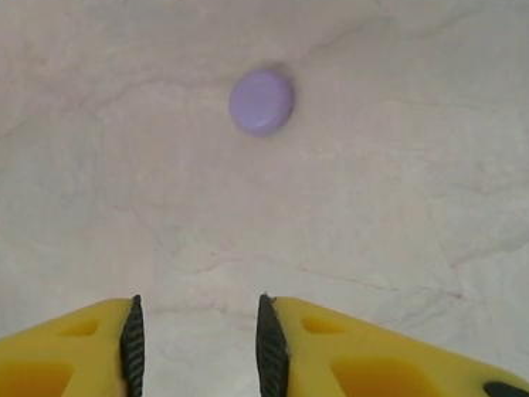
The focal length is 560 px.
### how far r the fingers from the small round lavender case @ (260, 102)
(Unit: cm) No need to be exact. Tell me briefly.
It's 32 centimeters.

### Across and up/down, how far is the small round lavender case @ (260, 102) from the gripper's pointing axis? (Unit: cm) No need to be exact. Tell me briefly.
Move 5 centimeters to the right and 10 centimeters down.

